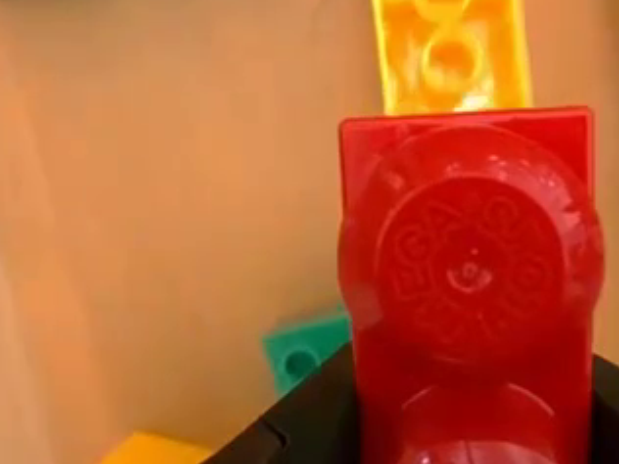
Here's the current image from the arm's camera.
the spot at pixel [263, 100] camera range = 0.163 m
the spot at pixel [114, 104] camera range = 0.168 m
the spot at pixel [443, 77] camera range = 0.135 m
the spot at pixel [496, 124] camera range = 0.075 m
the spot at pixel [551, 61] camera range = 0.152 m
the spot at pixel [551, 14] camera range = 0.151 m
